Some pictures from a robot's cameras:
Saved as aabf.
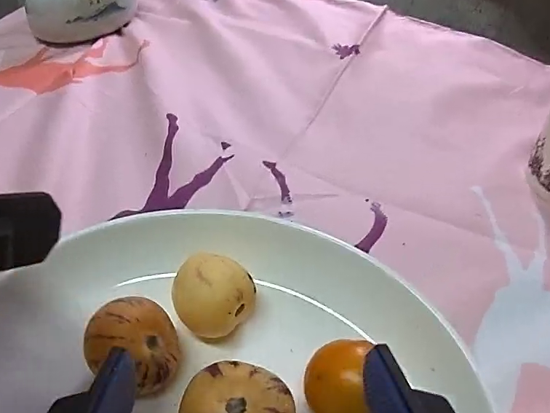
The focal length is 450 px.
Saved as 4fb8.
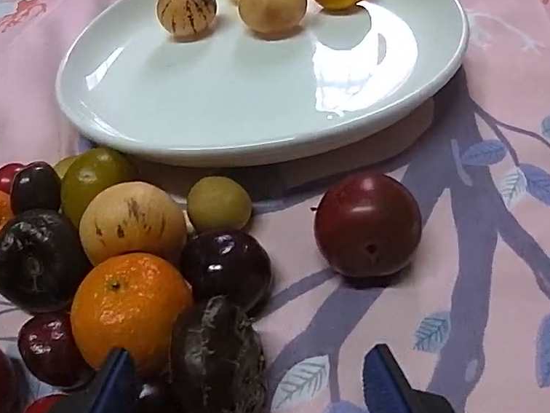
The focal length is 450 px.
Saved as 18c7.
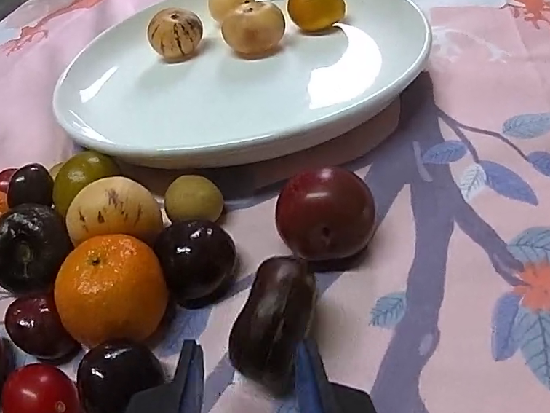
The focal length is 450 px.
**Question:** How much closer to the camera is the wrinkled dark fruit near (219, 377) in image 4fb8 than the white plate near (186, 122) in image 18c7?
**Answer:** 13.9 cm

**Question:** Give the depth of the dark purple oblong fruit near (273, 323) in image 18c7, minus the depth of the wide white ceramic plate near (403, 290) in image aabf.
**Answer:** -5.9 cm

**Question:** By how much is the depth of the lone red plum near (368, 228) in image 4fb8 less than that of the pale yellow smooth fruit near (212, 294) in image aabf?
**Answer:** 4.1 cm

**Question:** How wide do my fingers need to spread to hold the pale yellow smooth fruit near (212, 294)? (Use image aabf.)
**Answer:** 3.8 cm

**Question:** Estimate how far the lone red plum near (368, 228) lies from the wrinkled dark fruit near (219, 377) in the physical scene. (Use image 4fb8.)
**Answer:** 7.1 cm

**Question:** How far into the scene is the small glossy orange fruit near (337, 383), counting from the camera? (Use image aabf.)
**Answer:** 16.8 cm

